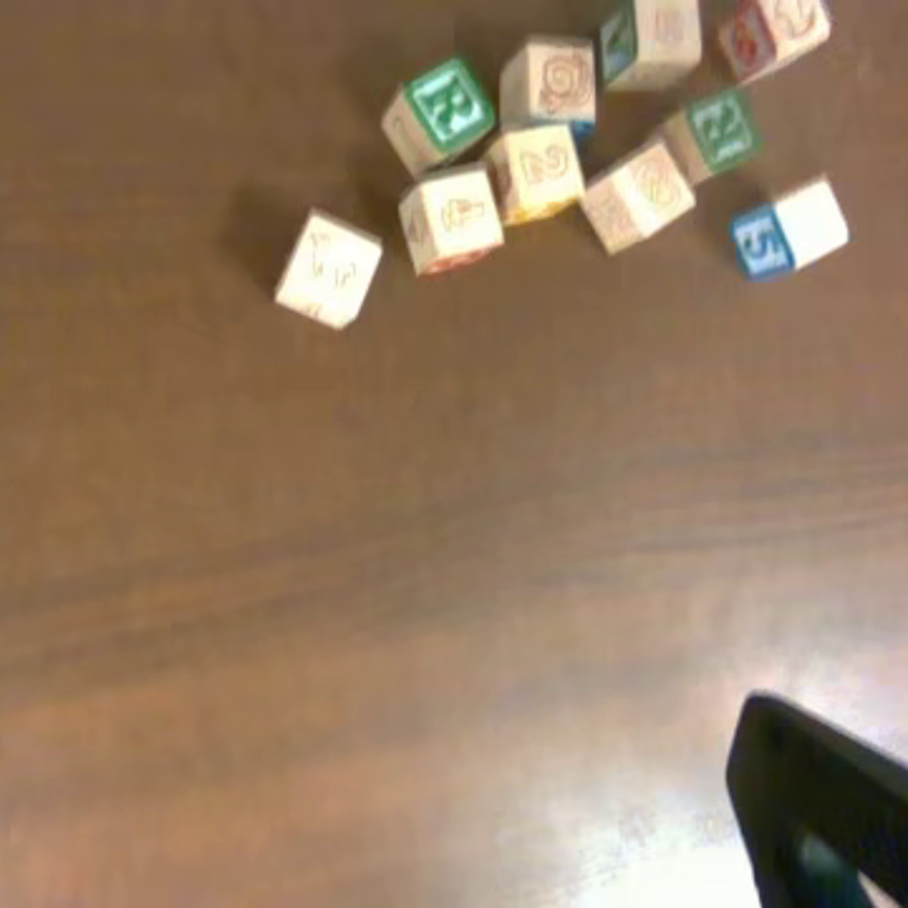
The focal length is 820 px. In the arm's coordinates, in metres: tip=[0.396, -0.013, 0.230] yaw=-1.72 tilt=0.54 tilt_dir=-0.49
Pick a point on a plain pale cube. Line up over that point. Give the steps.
Plain pale cube: pixel (548, 76)
Spot straight below the gripper: (216, 566)
Error right in the image ≈ 0.130 m
Error up in the image ≈ 0.200 m
Image right, in the arm's axes = (cos(yaw), sin(yaw)) = (cos(-1.72), sin(-1.72)) = (-0.149, -0.989)
Image up, in the arm's axes = (-sin(yaw), cos(yaw)) = (0.989, -0.149)
Move = error right × image right + error up × image up = 0.130 × (-0.149, -0.989) + 0.200 × (0.989, -0.149) = (0.178, -0.158) m
Target = tip + move = (0.396, -0.013) + (0.178, -0.158) = (0.574, -0.171) m
Length of the move = √(0.178² + (-0.158)²) = 0.238 m
Lined up before moving (within 0.02 m)? 0.238 ≥ 0.02, so no
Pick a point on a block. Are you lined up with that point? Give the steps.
Block: pixel (790, 230)
Spot straight below the gripper: (216, 566)
Error right in the image ≈ 0.244 m
Error up in the image ≈ 0.146 m
Image right, in the arm's axes = (cos(yaw), sin(yaw)) = (cos(-1.72), sin(-1.72)) = (-0.149, -0.989)
Image up, in the arm's axes = (-sin(yaw), cos(yaw)) = (0.989, -0.149)
Move = error right × image right + error up × image up = 0.244 × (-0.149, -0.989) + 0.146 × (0.989, -0.149) = (0.108, -0.263) m
Target = tip + move = (0.396, -0.013) + (0.108, -0.263) = (0.504, -0.276) m
Length of the move = √(0.108² + (-0.263)²) = 0.284 m
Lined up (within 0.02 m)? 0.284 ≥ 0.02, so no
